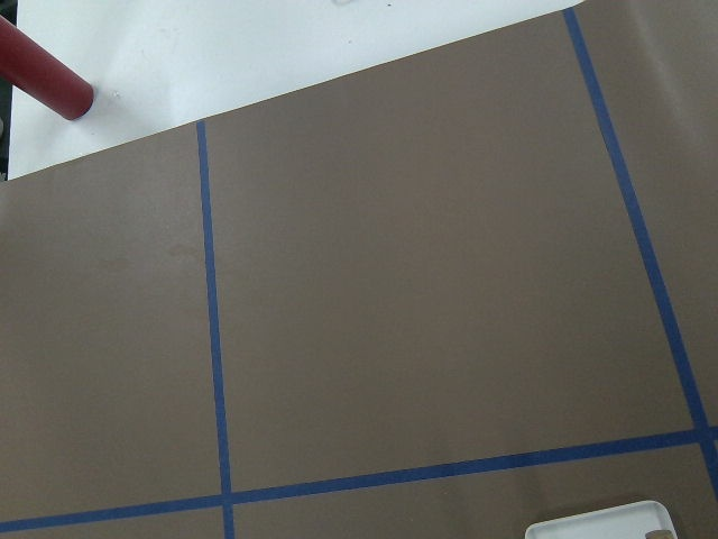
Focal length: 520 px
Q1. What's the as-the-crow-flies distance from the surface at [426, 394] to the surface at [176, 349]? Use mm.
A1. 255 mm

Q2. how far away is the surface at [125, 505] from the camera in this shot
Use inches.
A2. 19.7 in

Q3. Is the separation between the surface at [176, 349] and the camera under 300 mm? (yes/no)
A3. no

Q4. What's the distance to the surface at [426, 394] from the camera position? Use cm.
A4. 45.3 cm

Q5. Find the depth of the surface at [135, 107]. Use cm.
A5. 74.3 cm

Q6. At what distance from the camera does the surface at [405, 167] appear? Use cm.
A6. 51.0 cm

